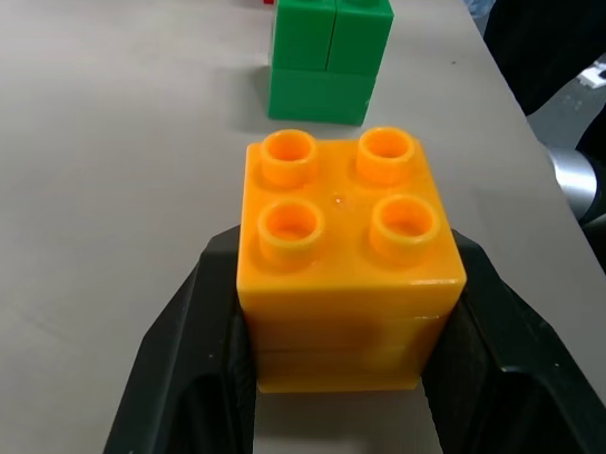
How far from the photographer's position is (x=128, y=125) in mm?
126

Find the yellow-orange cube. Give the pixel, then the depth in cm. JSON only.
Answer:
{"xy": [348, 264], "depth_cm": 6.5}

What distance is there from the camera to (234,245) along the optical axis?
84 millimetres

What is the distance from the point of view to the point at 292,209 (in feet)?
0.225

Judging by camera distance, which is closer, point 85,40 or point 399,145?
point 399,145

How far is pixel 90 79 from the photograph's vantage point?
13.7cm

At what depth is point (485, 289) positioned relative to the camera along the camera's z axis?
69mm

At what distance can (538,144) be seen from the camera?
145mm

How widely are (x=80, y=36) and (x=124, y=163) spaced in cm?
7.1

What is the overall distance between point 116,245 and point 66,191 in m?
0.023

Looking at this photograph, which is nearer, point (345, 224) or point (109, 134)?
point (345, 224)

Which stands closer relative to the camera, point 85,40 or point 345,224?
point 345,224

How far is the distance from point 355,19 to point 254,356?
0.091m

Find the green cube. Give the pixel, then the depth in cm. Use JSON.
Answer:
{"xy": [325, 39], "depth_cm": 12.0}

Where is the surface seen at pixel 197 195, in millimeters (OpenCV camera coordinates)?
(-27, -8, 110)

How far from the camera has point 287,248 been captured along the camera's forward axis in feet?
0.204

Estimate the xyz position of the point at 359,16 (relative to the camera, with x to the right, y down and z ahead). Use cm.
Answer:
(1.5, -5.6, 11.5)

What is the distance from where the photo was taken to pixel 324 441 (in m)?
0.074
